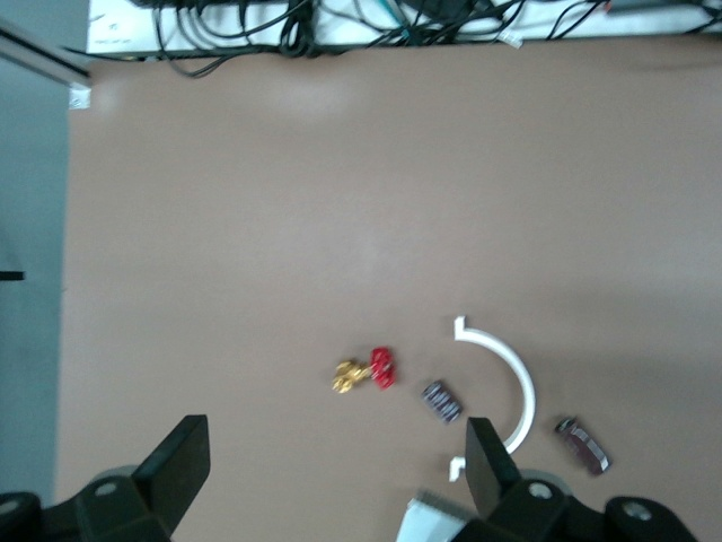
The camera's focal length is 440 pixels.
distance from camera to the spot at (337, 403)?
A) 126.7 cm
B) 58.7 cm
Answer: B
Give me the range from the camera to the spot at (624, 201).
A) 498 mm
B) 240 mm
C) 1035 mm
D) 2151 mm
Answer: A
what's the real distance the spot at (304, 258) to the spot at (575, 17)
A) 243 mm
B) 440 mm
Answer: B
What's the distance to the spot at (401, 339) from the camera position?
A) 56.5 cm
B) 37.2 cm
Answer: A
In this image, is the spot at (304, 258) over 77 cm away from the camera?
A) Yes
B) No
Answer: B
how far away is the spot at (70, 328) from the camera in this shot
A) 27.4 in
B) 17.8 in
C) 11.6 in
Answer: A
